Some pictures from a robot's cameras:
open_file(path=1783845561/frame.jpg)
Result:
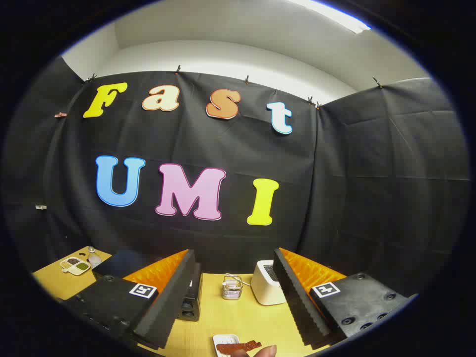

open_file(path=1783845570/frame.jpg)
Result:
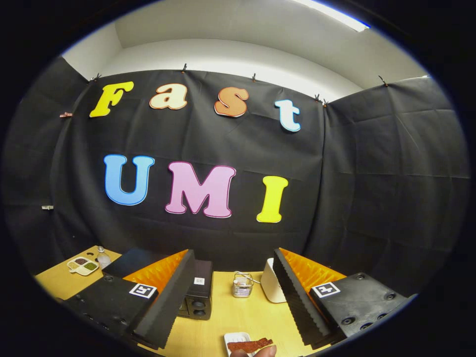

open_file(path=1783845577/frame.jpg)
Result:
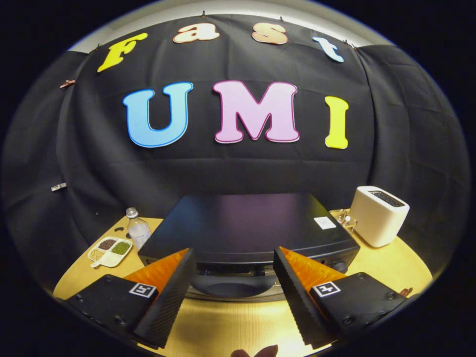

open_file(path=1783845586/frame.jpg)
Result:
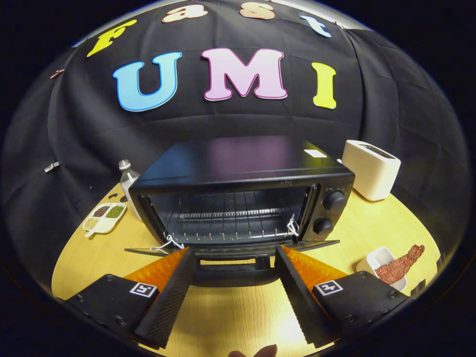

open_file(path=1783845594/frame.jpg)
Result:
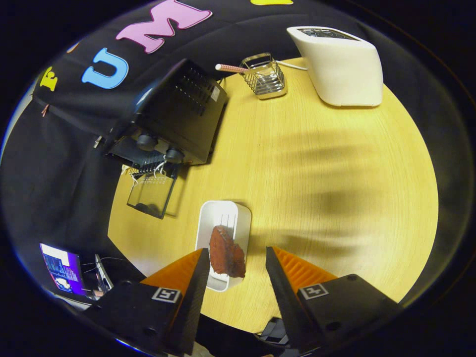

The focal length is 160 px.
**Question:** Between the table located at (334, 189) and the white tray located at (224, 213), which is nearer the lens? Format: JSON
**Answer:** {"answer": "table"}

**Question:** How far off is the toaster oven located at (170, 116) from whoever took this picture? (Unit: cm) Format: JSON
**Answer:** {"answer_cm": 25.0}

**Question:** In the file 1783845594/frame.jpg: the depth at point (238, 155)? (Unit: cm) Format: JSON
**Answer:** {"answer_cm": 32.7}

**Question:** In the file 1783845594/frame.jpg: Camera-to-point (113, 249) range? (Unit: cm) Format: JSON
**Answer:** {"answer_cm": 91.0}

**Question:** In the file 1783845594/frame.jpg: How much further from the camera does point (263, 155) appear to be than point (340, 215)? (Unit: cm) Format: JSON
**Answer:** {"answer_cm": 10.8}

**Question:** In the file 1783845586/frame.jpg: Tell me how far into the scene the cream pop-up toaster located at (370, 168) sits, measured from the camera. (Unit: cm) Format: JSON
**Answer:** {"answer_cm": 37.1}

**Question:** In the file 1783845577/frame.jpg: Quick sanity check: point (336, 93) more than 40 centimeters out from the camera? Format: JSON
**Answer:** {"answer": true}

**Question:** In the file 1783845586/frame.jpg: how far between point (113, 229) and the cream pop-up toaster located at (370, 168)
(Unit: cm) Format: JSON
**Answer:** {"answer_cm": 79.7}

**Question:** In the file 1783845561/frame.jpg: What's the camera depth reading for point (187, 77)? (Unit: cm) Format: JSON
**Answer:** {"answer_cm": 81.8}

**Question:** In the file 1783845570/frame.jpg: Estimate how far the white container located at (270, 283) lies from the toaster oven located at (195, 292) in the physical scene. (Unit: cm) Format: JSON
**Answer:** {"answer_cm": 31.6}

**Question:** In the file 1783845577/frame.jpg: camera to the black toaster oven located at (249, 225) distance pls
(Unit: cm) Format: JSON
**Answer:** {"answer_cm": 25.6}

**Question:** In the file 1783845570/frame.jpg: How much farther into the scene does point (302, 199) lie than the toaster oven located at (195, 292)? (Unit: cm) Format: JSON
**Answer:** {"answer_cm": 63.9}

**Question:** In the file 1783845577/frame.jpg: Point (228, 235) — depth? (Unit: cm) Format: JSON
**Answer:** {"answer_cm": 23.3}

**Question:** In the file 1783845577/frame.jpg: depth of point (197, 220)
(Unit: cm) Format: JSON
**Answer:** {"answer_cm": 27.5}

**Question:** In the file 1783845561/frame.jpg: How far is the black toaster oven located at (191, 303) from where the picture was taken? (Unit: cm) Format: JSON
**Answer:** {"answer_cm": 26.9}

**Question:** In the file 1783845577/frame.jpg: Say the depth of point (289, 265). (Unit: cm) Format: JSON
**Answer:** {"answer_cm": 10.0}

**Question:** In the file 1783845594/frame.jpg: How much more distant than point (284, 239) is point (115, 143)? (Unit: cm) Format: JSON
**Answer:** {"answer_cm": 5.2}

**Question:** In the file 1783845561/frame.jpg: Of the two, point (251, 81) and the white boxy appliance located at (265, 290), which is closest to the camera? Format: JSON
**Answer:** {"answer": "white boxy appliance located at (265, 290)"}

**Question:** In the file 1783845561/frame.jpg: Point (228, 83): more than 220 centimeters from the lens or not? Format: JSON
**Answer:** {"answer": false}

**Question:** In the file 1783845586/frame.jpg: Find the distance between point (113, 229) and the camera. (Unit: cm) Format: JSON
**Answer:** {"answer_cm": 34.9}

